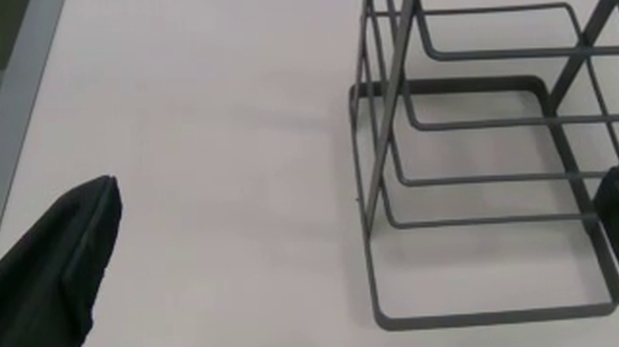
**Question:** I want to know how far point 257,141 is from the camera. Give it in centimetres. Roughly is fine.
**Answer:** 37 centimetres

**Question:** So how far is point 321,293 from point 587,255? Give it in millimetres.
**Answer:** 137 millimetres

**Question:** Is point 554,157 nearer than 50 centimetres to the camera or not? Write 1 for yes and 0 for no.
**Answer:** 1

